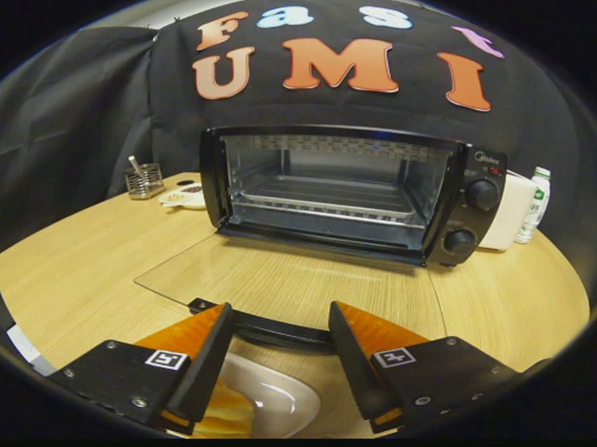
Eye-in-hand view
**Question:** The round wooden table near 86,260 — depth in cm? Round it. Leave out the unit.
**Answer:** 28

**Question:** The spot at 163,79 — depth in cm? Round it. Leave out the unit.
**Answer:** 77

**Question:** The spot at 135,180 — depth in cm? Round it. Leave out the unit.
**Answer:** 59

**Question:** The spot at 329,198 — depth in cm? Round it. Leave out the unit.
**Answer:** 36

**Question:** The spot at 213,328 — depth in cm? Round it. Leave out the unit.
**Answer:** 11

**Question:** The spot at 216,147 — depth in cm? Round it. Leave out the unit.
**Answer:** 29

**Question:** Estimate the distance that separates the round wooden table near 86,260 and the spot at 91,237. I need it in cm. Round it. Leave out the unit.
**Answer:** 12

